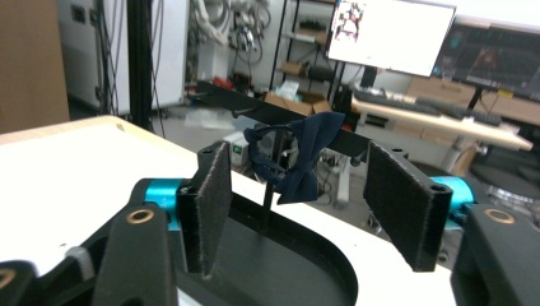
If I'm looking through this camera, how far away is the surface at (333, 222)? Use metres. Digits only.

0.46

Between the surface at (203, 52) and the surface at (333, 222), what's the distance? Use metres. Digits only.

2.78

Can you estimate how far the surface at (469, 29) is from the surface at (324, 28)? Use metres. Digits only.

1.62

